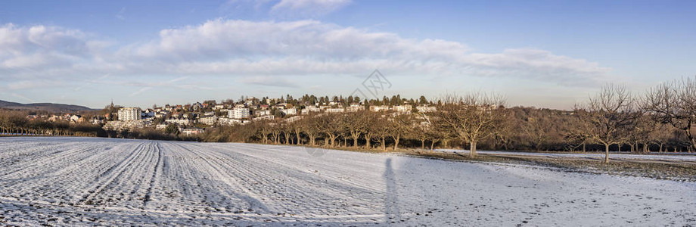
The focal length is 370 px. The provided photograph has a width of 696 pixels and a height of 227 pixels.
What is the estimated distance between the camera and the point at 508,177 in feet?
77.3

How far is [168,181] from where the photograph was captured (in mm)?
19031

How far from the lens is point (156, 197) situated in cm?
1446

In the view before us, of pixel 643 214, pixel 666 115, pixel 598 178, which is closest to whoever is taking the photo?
pixel 643 214

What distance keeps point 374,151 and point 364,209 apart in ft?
147

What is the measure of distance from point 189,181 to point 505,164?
26.0 m

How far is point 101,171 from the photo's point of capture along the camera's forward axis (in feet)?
73.5

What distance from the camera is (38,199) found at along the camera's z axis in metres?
13.0

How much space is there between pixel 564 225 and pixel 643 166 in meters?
26.5

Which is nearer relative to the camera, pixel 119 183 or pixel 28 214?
pixel 28 214

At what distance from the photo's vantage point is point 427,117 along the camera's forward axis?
7612 cm

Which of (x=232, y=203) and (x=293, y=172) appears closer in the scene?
(x=232, y=203)

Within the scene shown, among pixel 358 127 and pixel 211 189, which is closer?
pixel 211 189

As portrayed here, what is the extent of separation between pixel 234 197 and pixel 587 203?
46.8 ft

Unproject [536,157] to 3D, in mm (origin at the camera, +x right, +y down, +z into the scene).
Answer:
(23460, 5501, 46250)

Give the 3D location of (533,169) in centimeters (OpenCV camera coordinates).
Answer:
(1449, 434, 2903)

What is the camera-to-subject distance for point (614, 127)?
35.4 m

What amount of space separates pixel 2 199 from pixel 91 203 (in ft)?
9.89

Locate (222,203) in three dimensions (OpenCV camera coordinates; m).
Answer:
(-4.57, 3.30, 13.59)

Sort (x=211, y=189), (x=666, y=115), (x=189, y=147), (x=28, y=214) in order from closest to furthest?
1. (x=28, y=214)
2. (x=211, y=189)
3. (x=666, y=115)
4. (x=189, y=147)

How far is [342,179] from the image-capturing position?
2167cm

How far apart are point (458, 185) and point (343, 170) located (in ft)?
31.4

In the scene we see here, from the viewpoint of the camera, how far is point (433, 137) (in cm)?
7031
